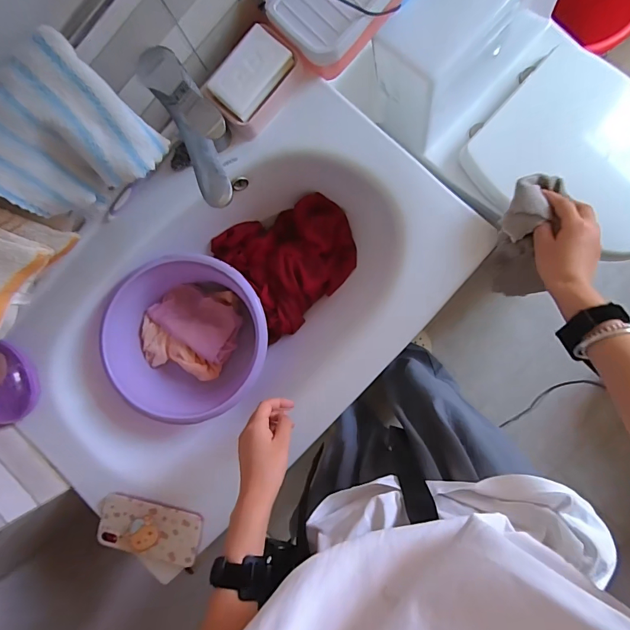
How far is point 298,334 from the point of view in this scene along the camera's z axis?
0.672m

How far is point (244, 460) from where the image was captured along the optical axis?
462 mm

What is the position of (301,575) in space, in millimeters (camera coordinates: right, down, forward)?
(-10, 194, 291)

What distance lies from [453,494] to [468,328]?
0.939 metres

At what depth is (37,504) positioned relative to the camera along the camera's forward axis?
0.542 meters

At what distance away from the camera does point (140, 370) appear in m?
0.651

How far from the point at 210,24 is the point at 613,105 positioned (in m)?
0.894

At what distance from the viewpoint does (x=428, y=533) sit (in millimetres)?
326

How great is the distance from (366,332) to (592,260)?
290 millimetres

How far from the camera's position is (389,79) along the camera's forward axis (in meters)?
0.799

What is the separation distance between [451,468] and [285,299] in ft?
1.168

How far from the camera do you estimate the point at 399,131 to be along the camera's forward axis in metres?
0.922

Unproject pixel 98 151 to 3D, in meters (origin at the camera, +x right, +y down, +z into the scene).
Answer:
(-0.206, -0.155, 0.374)

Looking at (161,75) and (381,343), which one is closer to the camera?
(161,75)

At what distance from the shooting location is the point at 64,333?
2.029 feet

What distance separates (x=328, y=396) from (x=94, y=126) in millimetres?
439

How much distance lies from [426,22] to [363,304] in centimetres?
57.8

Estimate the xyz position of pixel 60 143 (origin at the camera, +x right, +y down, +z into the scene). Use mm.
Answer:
(-233, -157, 359)

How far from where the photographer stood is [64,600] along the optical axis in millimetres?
755

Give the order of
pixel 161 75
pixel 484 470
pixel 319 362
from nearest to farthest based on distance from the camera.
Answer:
pixel 161 75 < pixel 484 470 < pixel 319 362

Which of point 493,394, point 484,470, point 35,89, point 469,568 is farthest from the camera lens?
point 493,394

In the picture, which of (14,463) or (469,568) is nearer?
(469,568)
